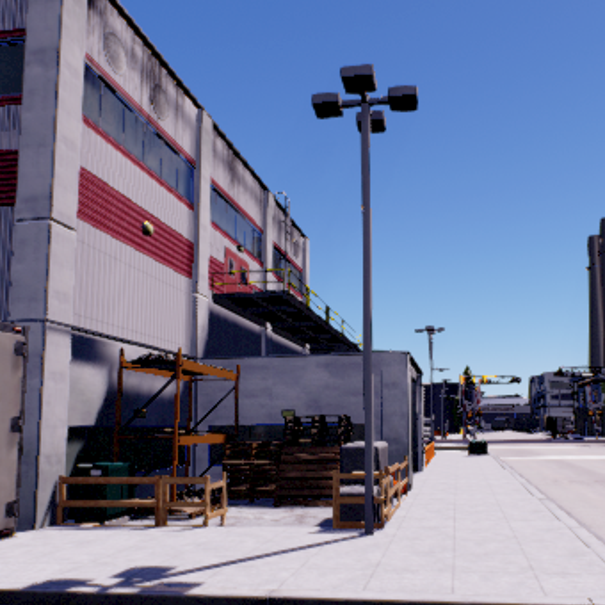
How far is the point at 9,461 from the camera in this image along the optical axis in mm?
7984

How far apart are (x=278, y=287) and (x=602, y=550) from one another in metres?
25.6

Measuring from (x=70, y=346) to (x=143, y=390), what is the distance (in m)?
3.95

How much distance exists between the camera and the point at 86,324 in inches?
647

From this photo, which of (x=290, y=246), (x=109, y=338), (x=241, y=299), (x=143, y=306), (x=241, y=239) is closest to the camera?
(x=109, y=338)

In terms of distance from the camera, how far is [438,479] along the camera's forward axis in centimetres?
2274

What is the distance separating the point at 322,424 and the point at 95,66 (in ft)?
41.8

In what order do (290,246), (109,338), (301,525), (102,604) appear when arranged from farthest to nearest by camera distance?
1. (290,246)
2. (109,338)
3. (301,525)
4. (102,604)

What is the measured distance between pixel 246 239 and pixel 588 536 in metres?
21.9

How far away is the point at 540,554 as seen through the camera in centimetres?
919

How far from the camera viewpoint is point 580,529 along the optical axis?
11.1 m

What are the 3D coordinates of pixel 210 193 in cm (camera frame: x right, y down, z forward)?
(-363, -442, 2543)

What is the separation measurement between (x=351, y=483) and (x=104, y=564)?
6.00 metres

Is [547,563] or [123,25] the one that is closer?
[547,563]

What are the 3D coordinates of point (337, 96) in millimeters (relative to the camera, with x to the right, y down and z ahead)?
(910, -4594, 13596)

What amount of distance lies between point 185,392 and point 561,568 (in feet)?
51.8

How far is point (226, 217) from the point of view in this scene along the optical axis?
26956 millimetres

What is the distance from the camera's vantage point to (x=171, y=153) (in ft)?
73.1

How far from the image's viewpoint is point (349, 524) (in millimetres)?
12316

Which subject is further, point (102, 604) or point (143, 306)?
point (143, 306)

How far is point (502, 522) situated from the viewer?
12.4 meters

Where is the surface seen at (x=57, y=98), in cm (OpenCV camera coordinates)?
(-594, -495, 1590)

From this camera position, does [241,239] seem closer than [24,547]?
No
